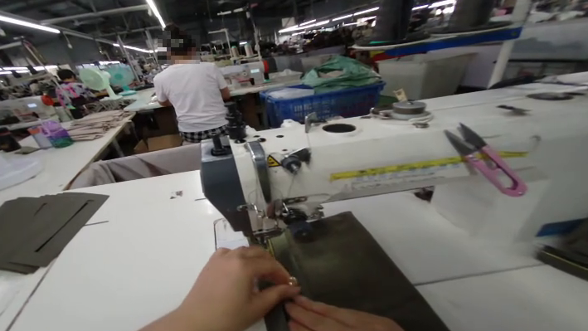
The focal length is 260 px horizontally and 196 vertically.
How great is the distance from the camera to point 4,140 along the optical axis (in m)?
0.969

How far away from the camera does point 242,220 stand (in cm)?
27.2

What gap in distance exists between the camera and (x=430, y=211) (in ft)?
1.511

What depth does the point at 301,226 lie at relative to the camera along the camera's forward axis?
0.258m

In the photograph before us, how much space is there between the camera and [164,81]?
1.303 metres

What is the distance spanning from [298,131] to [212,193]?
11.4 cm

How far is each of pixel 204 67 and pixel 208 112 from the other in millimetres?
315

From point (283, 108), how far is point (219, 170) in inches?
52.48

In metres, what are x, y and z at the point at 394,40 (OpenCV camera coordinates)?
(0.176, -0.301, 0.505)

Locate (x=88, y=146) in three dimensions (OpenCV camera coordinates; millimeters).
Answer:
(-915, -106, 984)

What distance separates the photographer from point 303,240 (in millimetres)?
377

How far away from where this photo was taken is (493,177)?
281 millimetres

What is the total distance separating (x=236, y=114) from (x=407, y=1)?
0.425m

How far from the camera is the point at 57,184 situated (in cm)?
66.1

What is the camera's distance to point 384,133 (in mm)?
254

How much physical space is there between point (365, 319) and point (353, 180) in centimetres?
14.8

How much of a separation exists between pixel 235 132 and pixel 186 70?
4.178 feet

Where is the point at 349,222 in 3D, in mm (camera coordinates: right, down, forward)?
(73, 105, 404)
